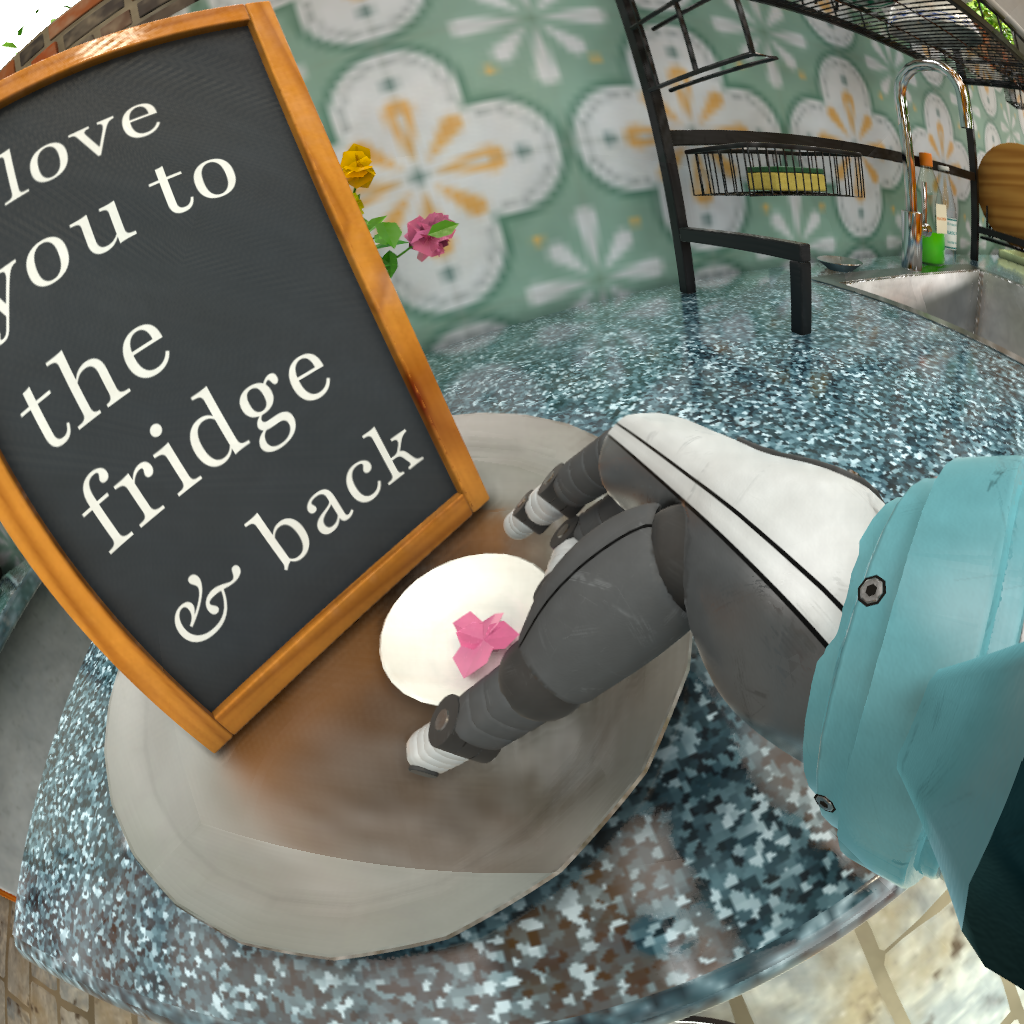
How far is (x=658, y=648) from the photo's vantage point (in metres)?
0.09

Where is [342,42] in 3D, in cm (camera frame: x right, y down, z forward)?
(-20.3, -56.1, 31.5)

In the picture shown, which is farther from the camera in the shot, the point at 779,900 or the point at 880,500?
the point at 779,900

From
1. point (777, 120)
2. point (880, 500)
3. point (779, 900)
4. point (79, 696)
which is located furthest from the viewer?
point (777, 120)

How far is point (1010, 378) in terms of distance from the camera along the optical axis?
23.2 cm

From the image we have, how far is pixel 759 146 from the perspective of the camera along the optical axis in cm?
32.8

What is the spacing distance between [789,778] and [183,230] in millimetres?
306

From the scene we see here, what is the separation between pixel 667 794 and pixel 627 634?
0.281 ft

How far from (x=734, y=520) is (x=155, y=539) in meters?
0.20

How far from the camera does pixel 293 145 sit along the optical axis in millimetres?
151

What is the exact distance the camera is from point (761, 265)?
0.60 m

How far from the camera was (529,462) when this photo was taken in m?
0.29

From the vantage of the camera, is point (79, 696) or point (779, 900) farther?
point (79, 696)

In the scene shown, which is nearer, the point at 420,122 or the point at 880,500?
the point at 880,500

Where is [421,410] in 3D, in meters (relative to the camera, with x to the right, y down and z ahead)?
(-0.046, -0.052, 0.229)

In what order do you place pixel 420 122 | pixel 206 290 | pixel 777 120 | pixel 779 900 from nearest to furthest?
pixel 779 900, pixel 206 290, pixel 420 122, pixel 777 120

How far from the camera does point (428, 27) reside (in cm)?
32.6

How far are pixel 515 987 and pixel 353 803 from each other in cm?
9.0

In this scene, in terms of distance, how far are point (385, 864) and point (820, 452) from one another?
0.30 m

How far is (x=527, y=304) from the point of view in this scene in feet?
1.89

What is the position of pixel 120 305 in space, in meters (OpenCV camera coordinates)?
(-0.153, -0.081, 0.121)

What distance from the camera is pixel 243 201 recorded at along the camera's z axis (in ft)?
0.48

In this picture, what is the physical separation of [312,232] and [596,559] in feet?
0.64
